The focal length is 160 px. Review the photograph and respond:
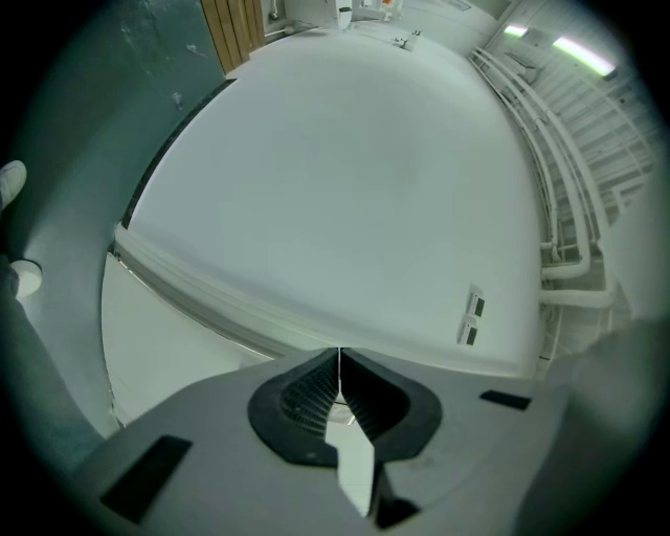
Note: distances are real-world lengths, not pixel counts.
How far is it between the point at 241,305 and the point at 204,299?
4.38 inches

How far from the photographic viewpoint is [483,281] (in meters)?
0.531

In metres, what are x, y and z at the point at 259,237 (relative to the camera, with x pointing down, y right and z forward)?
(-0.091, -0.219, 0.400)

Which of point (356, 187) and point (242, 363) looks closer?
point (242, 363)

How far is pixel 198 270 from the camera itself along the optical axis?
0.358 meters

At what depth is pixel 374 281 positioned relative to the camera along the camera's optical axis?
1.458ft

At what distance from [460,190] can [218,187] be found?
3.044ft

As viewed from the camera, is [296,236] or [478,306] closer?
[296,236]

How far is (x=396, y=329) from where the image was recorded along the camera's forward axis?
44.3cm

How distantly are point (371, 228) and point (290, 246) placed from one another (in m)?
0.239

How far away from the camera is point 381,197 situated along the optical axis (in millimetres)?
474

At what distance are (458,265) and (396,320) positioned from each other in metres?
0.327

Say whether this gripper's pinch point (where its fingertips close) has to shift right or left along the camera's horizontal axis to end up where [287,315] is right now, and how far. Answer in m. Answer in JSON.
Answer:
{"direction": "left", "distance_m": 0.142}

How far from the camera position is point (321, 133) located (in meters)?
0.464

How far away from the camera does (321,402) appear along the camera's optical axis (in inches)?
3.24

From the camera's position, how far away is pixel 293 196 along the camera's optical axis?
0.427 m

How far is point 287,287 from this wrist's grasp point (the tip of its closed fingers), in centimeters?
32.5

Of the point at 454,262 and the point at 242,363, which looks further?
the point at 454,262

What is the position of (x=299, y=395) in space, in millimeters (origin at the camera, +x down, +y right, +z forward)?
(61, -19, 64)

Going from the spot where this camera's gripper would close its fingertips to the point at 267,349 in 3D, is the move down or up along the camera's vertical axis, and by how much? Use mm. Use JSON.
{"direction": "down", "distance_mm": 150}

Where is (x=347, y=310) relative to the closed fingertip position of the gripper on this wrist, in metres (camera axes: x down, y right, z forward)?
(0.057, 0.013, 0.313)

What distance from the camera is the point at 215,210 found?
38.2 cm

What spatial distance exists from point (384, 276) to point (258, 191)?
455 mm

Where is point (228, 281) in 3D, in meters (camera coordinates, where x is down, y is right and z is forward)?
(0.030, -0.298, 0.375)

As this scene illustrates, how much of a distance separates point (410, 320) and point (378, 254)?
0.753ft
